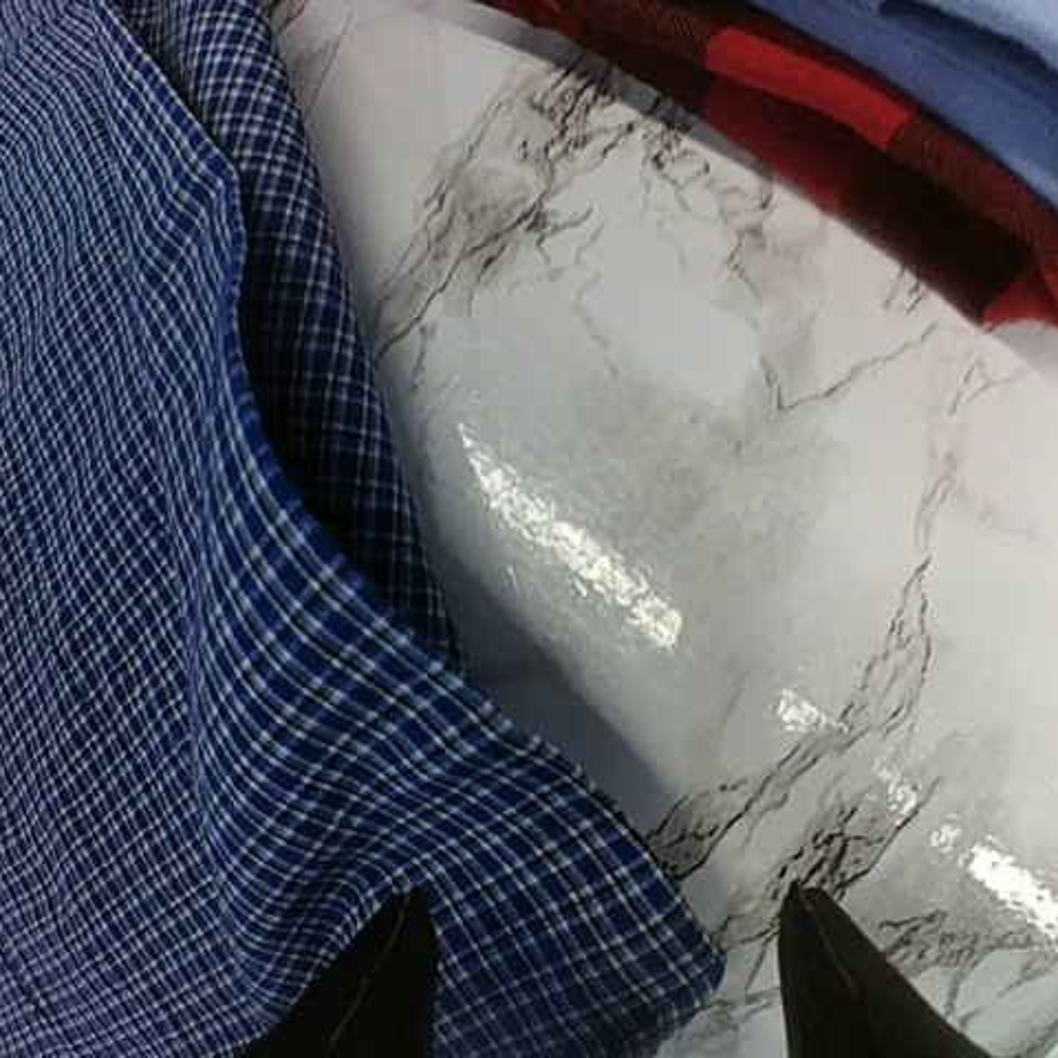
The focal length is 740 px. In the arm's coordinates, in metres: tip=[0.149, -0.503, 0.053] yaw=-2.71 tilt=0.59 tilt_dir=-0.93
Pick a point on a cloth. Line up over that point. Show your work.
Cloth: pixel (177, 748)
Going straight down, the gripper lands at: (618, 903)
Offset right in the image: about -0.103 m
Offset up in the image: about 0.017 m
Image right, in the arm's axes = (cos(yaw), sin(yaw)) = (cos(-2.71), sin(-2.71)) = (-0.908, -0.418)
Image up, in the arm's axes = (-sin(yaw), cos(yaw)) = (0.418, -0.908)
Move = offset right * image right + offset up * image up = -0.103 * (-0.908, -0.418) + 0.017 * (0.418, -0.908) = (0.101, 0.028) m
New position = tip + move = (0.149, -0.503) + (0.101, 0.028) = (0.250, -0.475) m
Length of the move = sqrt(0.101^2 + 0.028^2) = 0.105 m
Lined up before the move (within 0.02 m)? 0.105 >= 0.02, so no
